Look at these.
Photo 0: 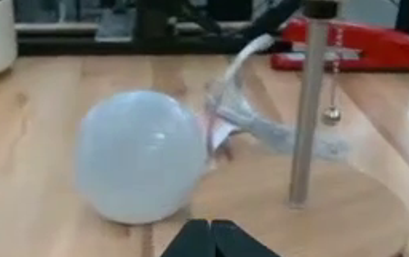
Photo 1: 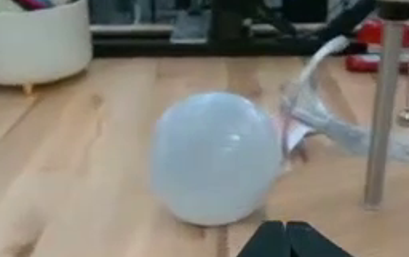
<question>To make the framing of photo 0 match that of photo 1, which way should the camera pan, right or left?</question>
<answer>left</answer>
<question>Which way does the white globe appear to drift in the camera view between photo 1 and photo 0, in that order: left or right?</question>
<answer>left</answer>
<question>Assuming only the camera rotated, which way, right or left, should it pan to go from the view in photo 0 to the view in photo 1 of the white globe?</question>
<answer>left</answer>
